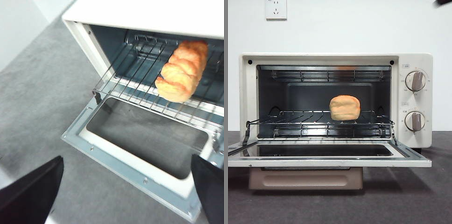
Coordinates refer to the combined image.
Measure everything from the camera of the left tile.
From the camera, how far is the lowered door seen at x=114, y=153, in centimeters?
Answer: The lowered door seen at x=114, y=153 appears at a camera distance of 36.8cm.
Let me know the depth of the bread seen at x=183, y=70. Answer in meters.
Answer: The range from the camera to the bread seen at x=183, y=70 is 0.300m.
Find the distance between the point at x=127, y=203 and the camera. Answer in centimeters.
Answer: From the lens, the point at x=127, y=203 is about 35.0cm away.
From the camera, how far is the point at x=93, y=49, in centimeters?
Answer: The camera sees the point at x=93, y=49 at a depth of 40.8cm.
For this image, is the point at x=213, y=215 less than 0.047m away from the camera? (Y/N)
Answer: N.
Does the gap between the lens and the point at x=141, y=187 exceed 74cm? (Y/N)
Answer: N.
